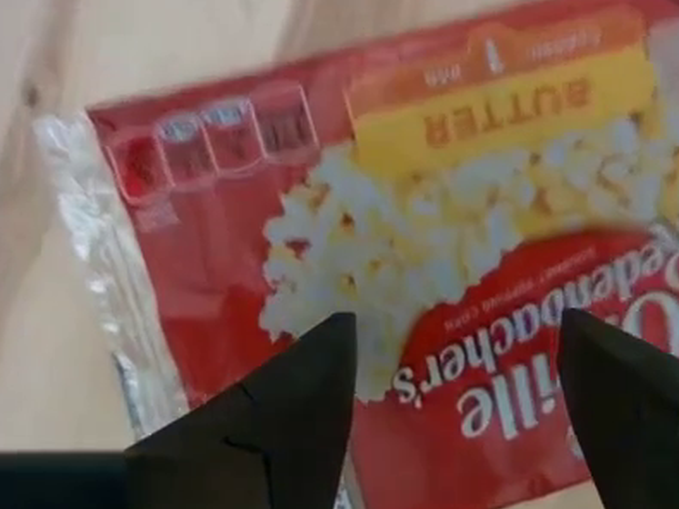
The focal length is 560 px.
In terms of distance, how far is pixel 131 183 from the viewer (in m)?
0.112

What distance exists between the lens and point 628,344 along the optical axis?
0.080 metres

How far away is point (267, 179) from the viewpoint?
110 millimetres

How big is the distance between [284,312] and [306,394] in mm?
40

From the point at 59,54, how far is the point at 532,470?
131mm

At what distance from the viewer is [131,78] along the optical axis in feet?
0.393

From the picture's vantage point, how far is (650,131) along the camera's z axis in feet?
0.356

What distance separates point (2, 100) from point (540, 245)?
113 mm

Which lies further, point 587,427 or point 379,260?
point 379,260

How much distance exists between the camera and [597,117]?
108 millimetres

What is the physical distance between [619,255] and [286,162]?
0.071 metres

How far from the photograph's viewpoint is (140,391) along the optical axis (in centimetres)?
11.7

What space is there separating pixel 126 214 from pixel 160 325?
23 mm

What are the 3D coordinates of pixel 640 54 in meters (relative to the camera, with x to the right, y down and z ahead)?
(0.062, -0.041, 0.107)

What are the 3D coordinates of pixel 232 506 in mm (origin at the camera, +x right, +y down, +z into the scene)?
(-10, 23, 53)

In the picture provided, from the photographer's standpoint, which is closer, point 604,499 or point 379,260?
point 604,499

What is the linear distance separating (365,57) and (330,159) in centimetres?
2.1

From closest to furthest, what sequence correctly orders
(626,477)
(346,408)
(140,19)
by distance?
(626,477) < (346,408) < (140,19)

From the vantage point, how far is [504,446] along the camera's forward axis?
116 mm

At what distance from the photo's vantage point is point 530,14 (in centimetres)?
10.7

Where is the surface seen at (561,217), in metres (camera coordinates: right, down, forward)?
(0.046, -0.008, 0.111)

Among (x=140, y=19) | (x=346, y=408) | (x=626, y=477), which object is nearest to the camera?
(x=626, y=477)
